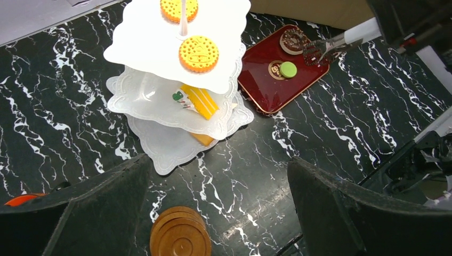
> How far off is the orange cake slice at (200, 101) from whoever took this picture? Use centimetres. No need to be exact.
around 38 cm
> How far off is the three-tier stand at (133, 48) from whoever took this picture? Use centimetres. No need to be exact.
around 26 cm
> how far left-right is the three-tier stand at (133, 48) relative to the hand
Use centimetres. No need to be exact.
10 cm to the left
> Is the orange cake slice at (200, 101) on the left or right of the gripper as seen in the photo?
left
